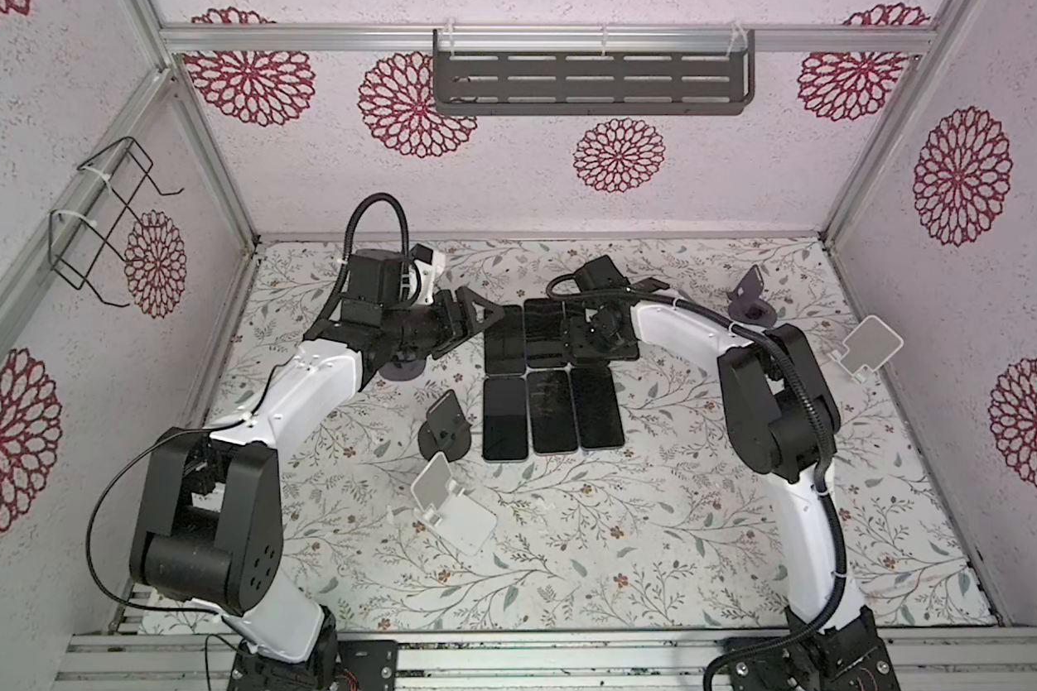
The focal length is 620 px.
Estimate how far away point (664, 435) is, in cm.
96.6
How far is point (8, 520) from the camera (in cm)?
69.0
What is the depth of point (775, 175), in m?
1.18
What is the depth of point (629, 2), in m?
0.93
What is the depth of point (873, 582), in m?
0.83
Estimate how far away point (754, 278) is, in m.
1.05
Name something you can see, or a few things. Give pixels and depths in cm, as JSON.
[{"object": "phone on dark stand", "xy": [504, 395], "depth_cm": 100.1}, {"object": "phone on purple stand", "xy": [504, 347], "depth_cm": 108.0}, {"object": "dark grey round stand", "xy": [447, 430], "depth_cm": 91.0}, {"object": "white phone stand", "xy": [468, 523], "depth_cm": 87.4}]
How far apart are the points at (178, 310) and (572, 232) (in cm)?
74.5
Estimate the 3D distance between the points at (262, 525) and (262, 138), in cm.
82.0
